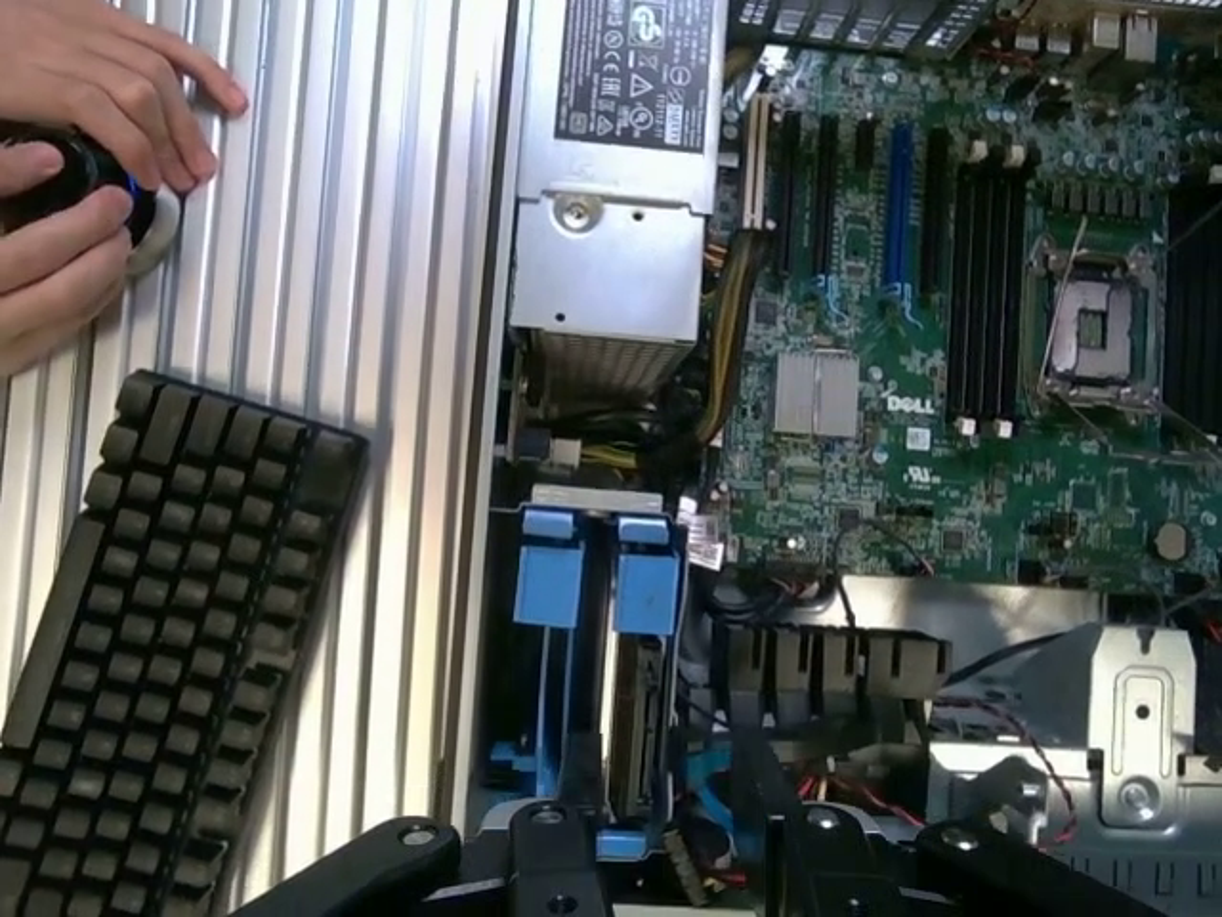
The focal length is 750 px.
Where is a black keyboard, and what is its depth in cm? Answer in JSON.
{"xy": [174, 612], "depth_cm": 36.5}
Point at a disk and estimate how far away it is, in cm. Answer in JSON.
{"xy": [634, 713], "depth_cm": 25.6}
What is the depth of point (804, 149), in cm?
40.1
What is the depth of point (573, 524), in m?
0.261
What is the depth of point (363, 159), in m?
0.413
